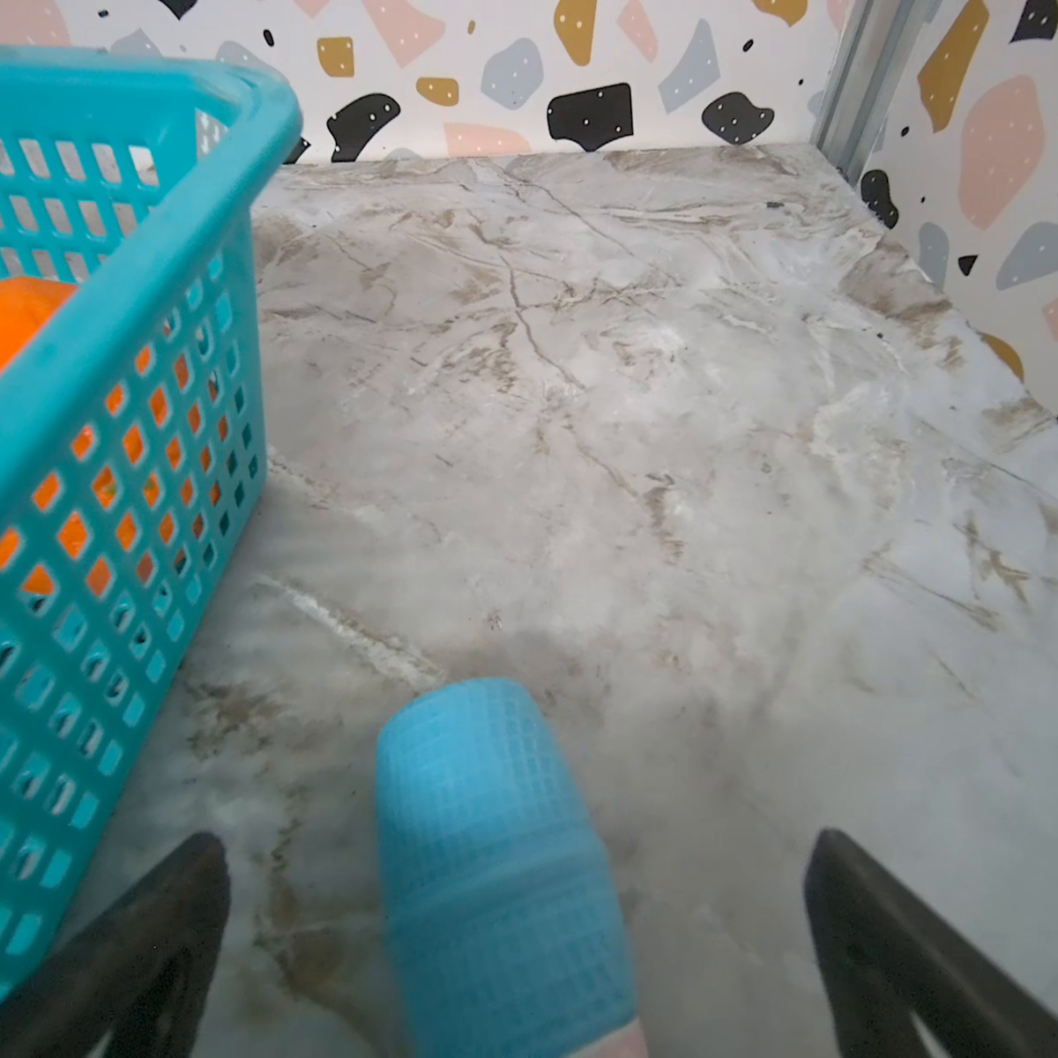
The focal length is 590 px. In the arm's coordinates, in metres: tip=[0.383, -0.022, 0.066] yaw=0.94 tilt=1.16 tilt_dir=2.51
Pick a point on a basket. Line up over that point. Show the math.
Basket: at (5, 642)
Where the gripper would land: (519, 921)
Error right in the picture ~ -0.083 m
Error up in the picture ~ 0.024 m
Picture right, in the arm's axes = (cos(yaw), sin(yaw)) = (cos(0.94), sin(0.94)) = (0.590, 0.808)
Picture up, in the arm's axes = (-sin(yaw), cos(yaw)) = (-0.808, 0.590)
Move = error right * picture right + error up * picture up = -0.083 * (0.590, 0.808) + 0.024 * (-0.808, 0.590) = (-0.068, -0.053) m
Target = tip + move = (0.383, -0.022) + (-0.068, -0.053) = (0.315, -0.075) m
Length of the move = sqrt((-0.068)**2 + (-0.053)**2) = 0.086 m
Lined up already (within 0.02 m)? 0.086 >= 0.02, so no
